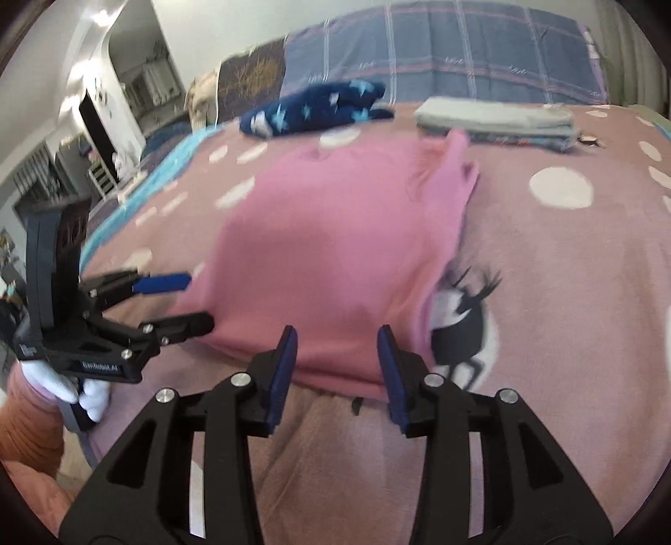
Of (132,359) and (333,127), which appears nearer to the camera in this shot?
(132,359)

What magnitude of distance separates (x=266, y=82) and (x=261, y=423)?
1.41 m

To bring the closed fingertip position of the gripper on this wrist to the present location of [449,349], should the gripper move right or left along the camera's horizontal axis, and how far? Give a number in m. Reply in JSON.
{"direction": "right", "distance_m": 0.061}

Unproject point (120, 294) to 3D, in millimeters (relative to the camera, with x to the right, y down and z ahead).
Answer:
(-185, 25, 164)

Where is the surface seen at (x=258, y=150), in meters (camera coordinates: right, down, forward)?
(-0.157, -0.235, 0.474)

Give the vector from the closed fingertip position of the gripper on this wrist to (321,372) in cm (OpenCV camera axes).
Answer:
(-0.9, 2.0, 0.1)

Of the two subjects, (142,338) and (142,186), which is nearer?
(142,338)

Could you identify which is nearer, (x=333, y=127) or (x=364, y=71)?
(x=333, y=127)

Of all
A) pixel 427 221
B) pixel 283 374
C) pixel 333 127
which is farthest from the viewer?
pixel 333 127

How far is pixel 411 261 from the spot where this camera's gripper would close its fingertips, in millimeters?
64

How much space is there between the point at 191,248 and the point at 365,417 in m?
0.26

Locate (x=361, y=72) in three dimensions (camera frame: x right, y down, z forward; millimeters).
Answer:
(104, -782, 825)

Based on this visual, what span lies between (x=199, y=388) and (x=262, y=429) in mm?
109

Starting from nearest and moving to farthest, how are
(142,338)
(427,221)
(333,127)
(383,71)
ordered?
(142,338), (427,221), (333,127), (383,71)

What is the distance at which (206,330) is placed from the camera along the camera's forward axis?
0.507 feet

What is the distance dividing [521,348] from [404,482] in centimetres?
9.1

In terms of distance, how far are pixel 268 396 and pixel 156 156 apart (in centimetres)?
120.1

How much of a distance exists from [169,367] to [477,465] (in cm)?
20.9

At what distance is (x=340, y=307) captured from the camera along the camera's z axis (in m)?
0.15

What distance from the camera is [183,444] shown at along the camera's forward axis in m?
0.05

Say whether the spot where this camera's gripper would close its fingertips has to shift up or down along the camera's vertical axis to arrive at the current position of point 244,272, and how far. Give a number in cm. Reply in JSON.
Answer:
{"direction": "up", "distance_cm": 3.2}

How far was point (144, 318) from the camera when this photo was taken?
20.5 centimetres

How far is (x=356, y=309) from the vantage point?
14.5 centimetres

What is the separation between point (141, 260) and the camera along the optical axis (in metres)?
0.30

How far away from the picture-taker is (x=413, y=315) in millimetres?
118

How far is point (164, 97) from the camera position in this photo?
268.8 centimetres

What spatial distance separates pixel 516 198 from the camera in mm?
177
